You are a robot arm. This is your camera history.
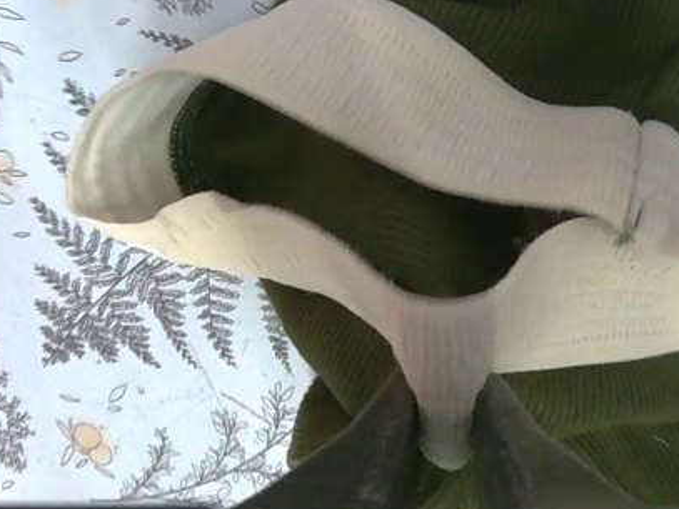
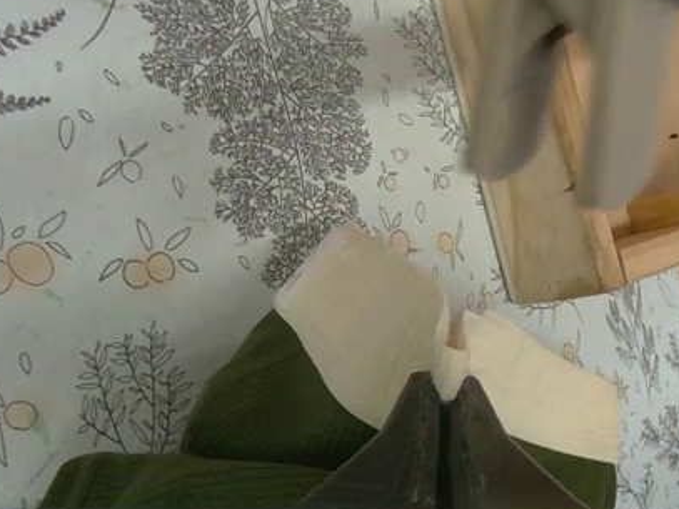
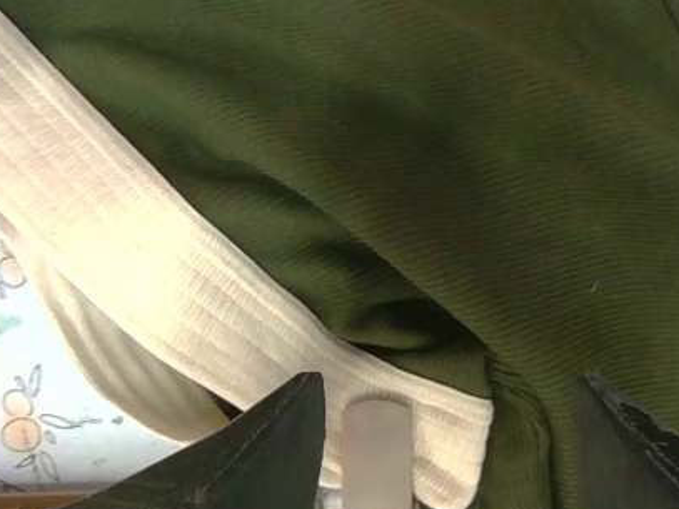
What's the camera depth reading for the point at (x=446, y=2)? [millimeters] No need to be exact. 202 millimetres or so.
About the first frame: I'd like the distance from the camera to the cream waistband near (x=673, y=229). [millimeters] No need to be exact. 147 millimetres from the camera.
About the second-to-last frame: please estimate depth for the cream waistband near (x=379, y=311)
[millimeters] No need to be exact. I'd estimate 172 millimetres.
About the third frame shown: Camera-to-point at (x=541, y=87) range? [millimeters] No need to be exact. Roughly 193 millimetres from the viewpoint.
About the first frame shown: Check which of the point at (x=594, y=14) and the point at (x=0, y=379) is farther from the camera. The point at (x=0, y=379), it's more distant.
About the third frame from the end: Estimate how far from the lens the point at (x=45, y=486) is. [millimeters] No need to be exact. Approximately 262 millimetres.
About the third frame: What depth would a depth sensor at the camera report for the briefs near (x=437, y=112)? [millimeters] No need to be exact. It's about 199 millimetres away.
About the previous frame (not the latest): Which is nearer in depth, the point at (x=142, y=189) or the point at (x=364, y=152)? Looks like the point at (x=142, y=189).
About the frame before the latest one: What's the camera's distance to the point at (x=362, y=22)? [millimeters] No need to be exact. It's roughly 299 millimetres from the lens.
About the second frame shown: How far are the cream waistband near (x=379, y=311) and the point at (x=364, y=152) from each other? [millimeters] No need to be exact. Looks like 130 millimetres.
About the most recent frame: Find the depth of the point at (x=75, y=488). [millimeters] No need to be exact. About 240 millimetres from the camera.
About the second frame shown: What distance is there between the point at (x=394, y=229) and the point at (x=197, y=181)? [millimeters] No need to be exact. approx 81 millimetres
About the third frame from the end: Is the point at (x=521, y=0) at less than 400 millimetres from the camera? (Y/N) Y
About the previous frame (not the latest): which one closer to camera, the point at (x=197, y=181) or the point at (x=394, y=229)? The closer one is the point at (x=197, y=181).
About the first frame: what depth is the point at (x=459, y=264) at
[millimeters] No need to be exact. The camera is 157 millimetres from the point at (x=459, y=264).
